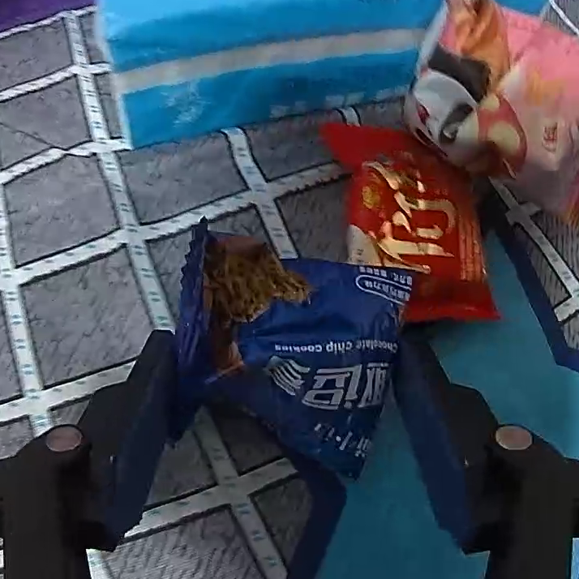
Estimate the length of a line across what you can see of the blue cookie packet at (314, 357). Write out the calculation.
Real span ≈ 4.9 cm
Opposite edges: (178, 326), (390, 375)
Span in pixels = √((390 − 178)² + (375 − 326)²) = 218 px
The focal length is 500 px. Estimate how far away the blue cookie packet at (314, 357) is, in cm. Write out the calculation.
Depth = focal length × real span ÷ span in pixels = 500 × 4.9 ÷ 218 = 11.2 cm
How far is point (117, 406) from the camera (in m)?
0.08
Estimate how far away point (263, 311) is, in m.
0.11
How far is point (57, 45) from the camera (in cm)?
17.8
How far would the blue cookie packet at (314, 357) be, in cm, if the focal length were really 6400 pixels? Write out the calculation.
Depth = focal length × real span ÷ span in pixels = 6400 × 4.9 ÷ 218 = 143.9 cm
